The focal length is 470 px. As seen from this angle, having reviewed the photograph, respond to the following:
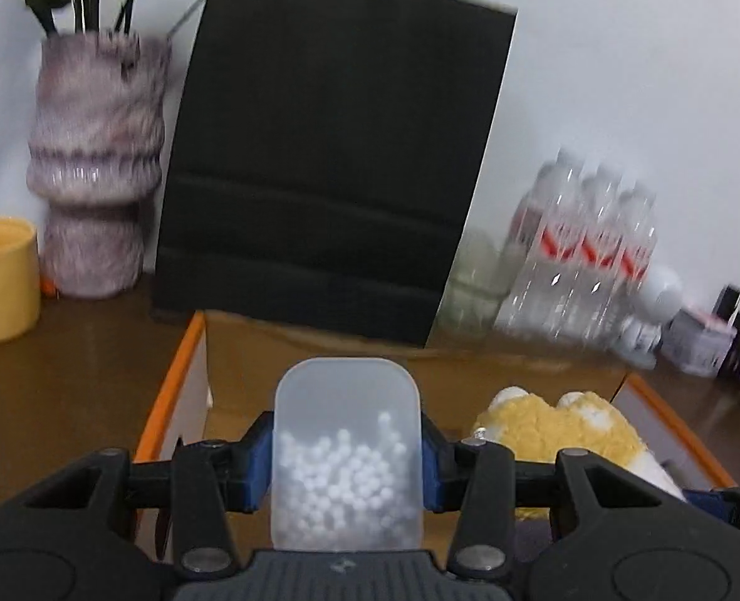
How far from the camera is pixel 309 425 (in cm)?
12.3

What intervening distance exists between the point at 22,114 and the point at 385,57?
407mm

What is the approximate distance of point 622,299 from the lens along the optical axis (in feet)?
1.830

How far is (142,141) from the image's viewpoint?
35.2 centimetres

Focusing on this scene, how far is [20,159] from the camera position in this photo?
41.0 cm

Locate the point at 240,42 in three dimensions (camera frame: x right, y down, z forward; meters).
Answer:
(-0.099, -0.203, 0.318)

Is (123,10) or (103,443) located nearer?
(103,443)

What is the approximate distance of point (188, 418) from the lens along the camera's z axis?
0.229 metres

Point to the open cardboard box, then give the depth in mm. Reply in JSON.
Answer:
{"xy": [247, 363], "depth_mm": 286}

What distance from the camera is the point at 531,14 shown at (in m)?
0.435

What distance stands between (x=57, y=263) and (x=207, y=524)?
40.2 centimetres

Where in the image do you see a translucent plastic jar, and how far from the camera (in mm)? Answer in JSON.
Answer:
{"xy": [347, 452], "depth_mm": 119}

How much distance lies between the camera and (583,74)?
47.1 centimetres

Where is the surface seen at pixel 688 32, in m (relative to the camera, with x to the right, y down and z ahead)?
(0.443, -0.367, 0.452)

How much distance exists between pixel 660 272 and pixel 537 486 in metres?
0.580

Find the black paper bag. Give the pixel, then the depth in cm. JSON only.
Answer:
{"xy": [335, 156], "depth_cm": 36.8}

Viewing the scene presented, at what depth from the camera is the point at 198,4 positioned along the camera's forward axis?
15.05 inches

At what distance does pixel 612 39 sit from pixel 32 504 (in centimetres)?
64.1

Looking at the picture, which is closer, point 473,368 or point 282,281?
point 473,368

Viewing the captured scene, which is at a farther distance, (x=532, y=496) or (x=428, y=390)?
(x=428, y=390)
